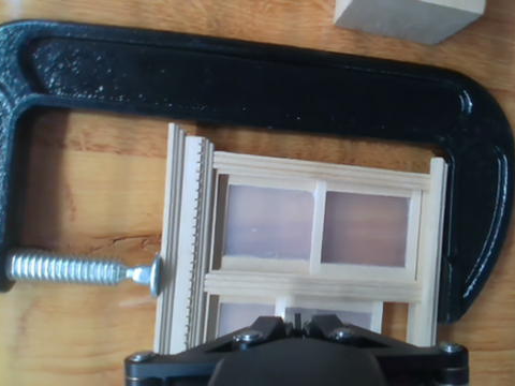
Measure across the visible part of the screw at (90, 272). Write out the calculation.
True size ≈ 7.0 cm
Edge pixels: (6, 270), (157, 275)
Size in pixels = √((157 − 6)² + (275 − 270)²) = 151 px
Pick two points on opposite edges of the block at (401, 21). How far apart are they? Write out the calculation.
True size ≈ 7.0 cm
Edge pixels: (335, 21), (471, 21)
Size in pixels = 471 − 335 = 136 px
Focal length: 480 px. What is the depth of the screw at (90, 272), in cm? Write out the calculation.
Depth = focal length × true size / size in pixels = 480 × 7.0 / 151 = 22.3 cm
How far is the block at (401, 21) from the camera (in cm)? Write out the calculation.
Depth = focal length × true size / size in pixels = 480 × 7.0 / 136 = 24.7 cm
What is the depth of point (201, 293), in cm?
25.1
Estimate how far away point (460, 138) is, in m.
0.268
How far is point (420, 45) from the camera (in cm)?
27.7
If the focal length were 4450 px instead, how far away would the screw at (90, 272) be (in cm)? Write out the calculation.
Depth = focal length × true size / size in pixels = 4450 × 7.0 / 151 = 206.3 cm
